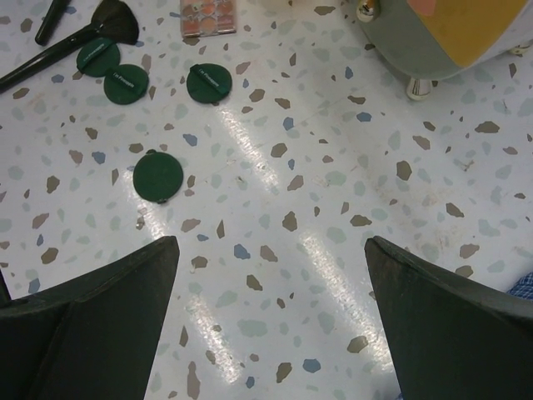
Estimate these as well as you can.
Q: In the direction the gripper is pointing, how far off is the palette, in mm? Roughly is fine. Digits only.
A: 340
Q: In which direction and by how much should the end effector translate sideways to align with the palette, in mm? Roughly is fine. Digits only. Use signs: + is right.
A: -81
